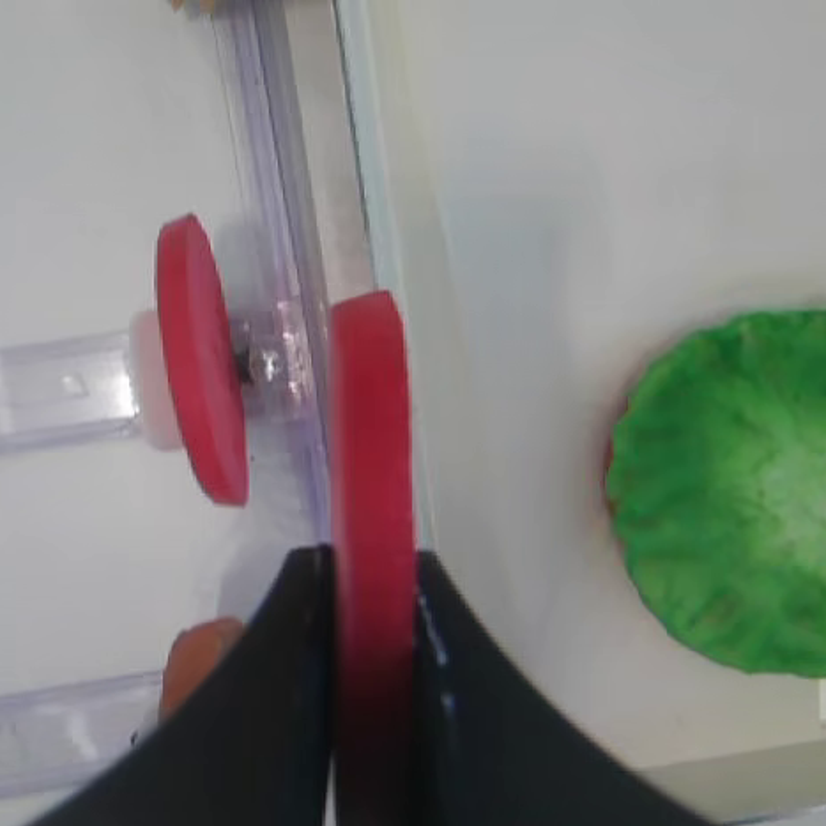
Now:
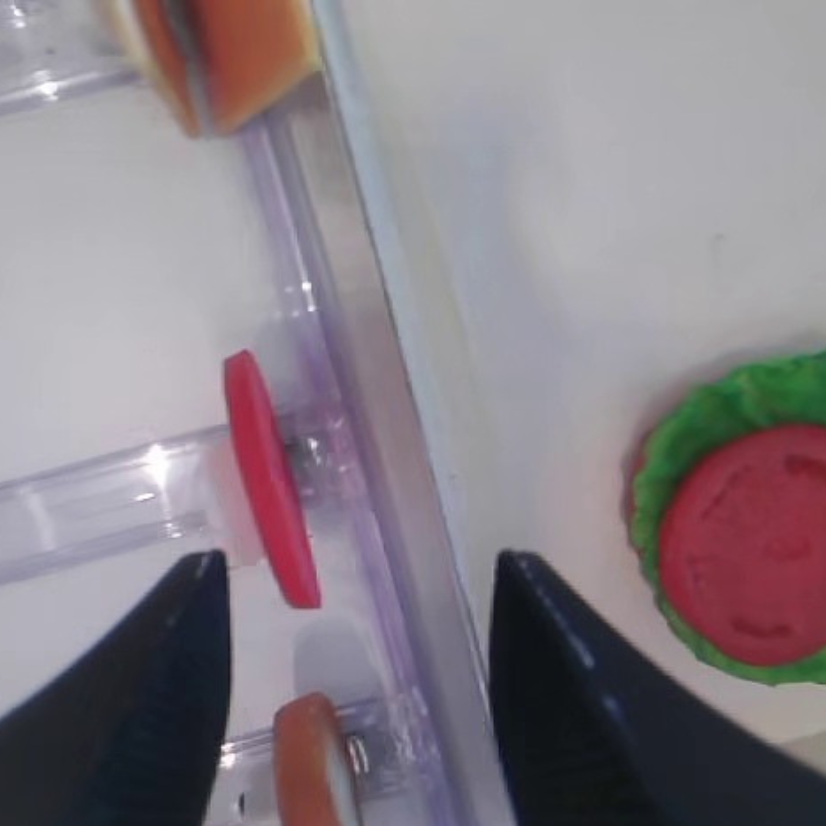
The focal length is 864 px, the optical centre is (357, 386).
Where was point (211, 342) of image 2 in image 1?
hidden
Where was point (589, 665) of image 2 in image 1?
on the gripper
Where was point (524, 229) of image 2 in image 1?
[521, 144]
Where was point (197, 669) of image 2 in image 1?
on the gripper
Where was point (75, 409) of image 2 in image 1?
[16, 288]
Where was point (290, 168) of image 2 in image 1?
[276, 51]
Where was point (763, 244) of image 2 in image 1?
[779, 190]
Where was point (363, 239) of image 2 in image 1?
[346, 136]
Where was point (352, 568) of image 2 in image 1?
[298, 500]
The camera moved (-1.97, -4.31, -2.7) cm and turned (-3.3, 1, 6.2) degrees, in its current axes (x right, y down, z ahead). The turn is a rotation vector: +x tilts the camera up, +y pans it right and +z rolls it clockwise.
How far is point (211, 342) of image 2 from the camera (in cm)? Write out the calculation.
Same point in image 1: hidden, so can't triangulate
Depth by eye ≈ 30.0 cm
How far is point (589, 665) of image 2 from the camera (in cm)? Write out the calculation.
Same point in image 1: it moves with the camera, so can't triangulate
Depth by eye ≈ 8.6 cm
